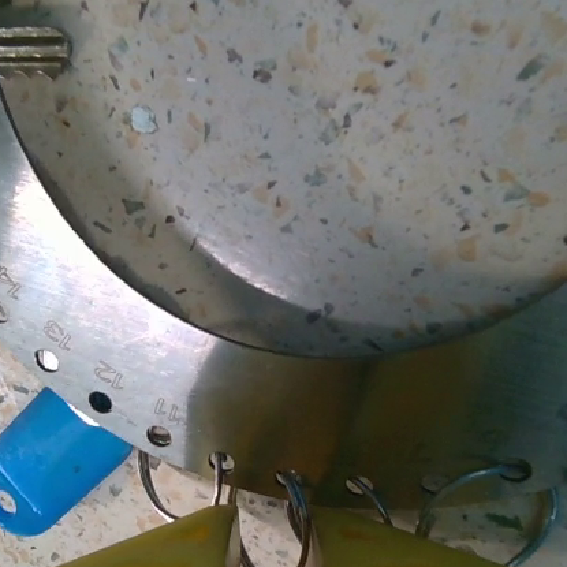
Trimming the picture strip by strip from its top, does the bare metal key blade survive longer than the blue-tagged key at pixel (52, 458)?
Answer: no
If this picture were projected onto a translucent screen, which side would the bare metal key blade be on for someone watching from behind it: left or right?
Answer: right
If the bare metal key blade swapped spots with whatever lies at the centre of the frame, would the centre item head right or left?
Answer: left
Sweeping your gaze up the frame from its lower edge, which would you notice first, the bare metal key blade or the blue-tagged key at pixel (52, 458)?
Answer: the blue-tagged key
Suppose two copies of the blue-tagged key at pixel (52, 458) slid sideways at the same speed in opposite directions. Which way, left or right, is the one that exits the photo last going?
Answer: right
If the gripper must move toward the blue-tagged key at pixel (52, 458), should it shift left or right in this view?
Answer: left
